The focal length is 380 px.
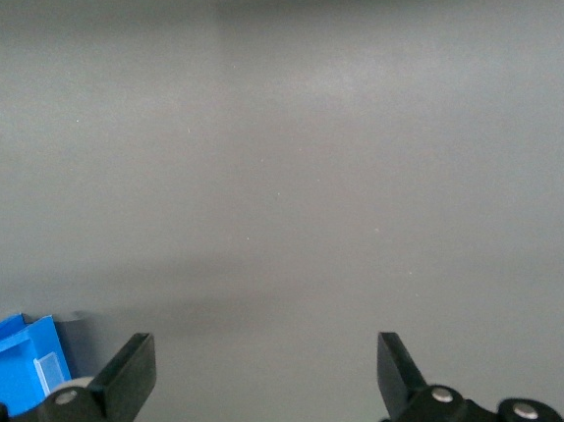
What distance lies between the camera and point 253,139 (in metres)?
0.539

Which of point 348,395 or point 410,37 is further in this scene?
point 348,395

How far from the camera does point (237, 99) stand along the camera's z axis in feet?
1.732

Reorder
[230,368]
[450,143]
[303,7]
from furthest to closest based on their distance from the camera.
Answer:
[230,368], [450,143], [303,7]

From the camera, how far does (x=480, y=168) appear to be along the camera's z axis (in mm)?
546

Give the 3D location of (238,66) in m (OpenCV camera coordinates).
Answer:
(-0.060, -0.198, 0.520)

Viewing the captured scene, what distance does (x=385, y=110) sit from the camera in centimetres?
53.1

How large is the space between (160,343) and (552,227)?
0.622 meters

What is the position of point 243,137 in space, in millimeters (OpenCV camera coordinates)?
(-55, -103, 538)

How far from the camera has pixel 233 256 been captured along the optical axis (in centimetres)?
56.6

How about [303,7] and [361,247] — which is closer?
[303,7]

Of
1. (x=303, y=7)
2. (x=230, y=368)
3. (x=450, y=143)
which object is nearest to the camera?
(x=303, y=7)

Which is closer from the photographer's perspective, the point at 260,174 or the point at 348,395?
the point at 260,174

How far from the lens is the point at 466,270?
1.878 feet

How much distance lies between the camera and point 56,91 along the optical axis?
52.4 cm

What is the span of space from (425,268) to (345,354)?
18.4 centimetres

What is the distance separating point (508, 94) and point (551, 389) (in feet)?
1.557

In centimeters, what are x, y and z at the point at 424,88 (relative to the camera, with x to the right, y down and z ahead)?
(19.9, -17.0, 52.6)

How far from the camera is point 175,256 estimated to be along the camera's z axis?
1.855 feet

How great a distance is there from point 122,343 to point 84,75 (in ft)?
1.316

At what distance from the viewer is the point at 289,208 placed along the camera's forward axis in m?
0.555

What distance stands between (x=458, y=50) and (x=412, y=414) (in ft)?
1.784

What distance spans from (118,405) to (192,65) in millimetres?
483
